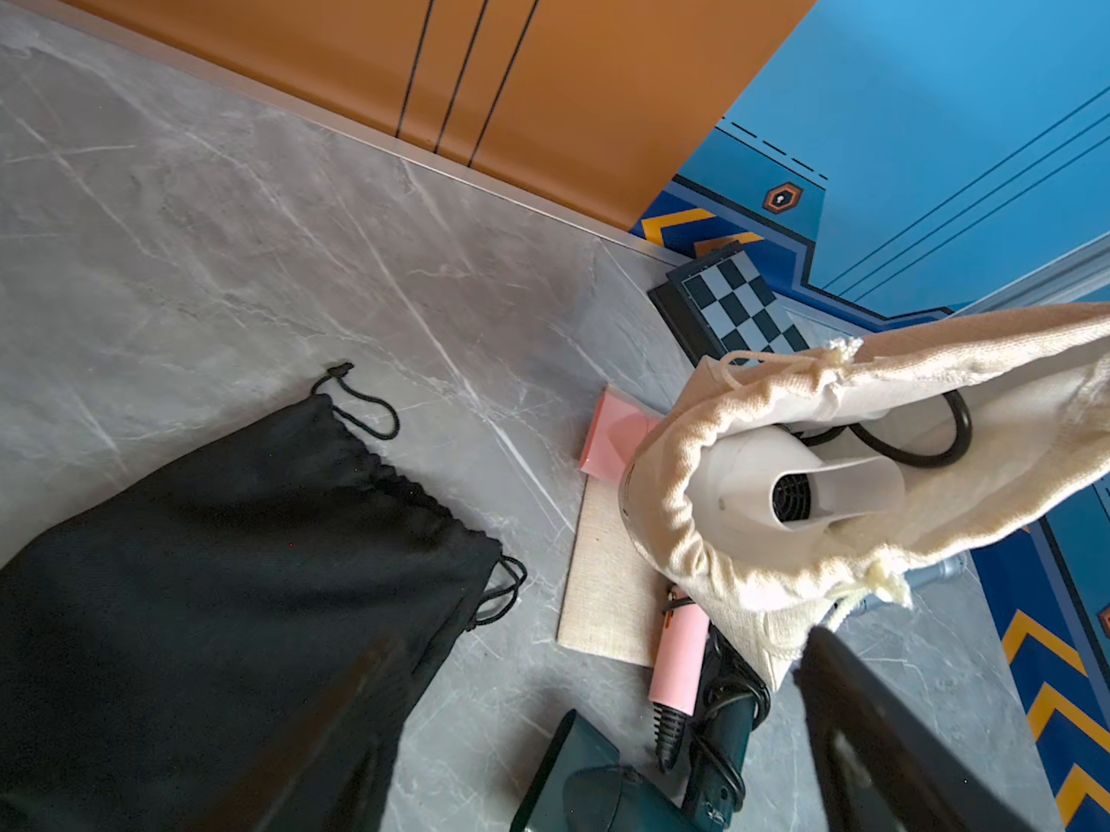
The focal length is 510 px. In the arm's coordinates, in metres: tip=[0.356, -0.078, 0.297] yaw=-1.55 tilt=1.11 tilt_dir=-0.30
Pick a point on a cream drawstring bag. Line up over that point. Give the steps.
Cream drawstring bag: at (921, 393)
Going straight down, the gripper lands at: (357, 688)
Error right in the picture ≈ 0.111 m
Error up in the picture ≈ 0.074 m
Picture right, in the arm's axes = (cos(yaw), sin(yaw)) = (cos(-1.55), sin(-1.55)) = (0.021, -1.000)
Picture up, in the arm's axes = (-sin(yaw), cos(yaw)) = (1.000, 0.021)
Move = error right · picture right + error up · picture up = 0.111 · (0.021, -1.000) + 0.074 · (1.000, 0.021) = (0.076, -0.109) m
New position = tip + move = (0.356, -0.078) + (0.076, -0.109) = (0.432, -0.187) m
Length of the move = √(0.076² + (-0.109)²) = 0.133 m
Lined up already (within 0.02 m)? 0.133 ≥ 0.02, so no
